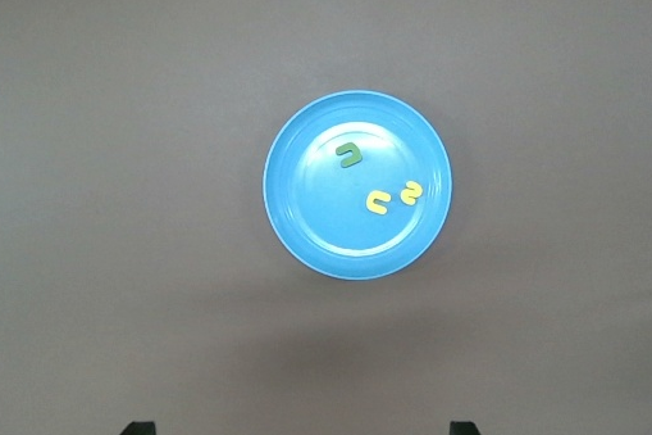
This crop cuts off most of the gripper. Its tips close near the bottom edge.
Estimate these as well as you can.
Up or down relative to the camera picture to get the arm pointing at the blue plate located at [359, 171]?
Up

Figure out whether the blue plate lies left or right of the hand.
Right

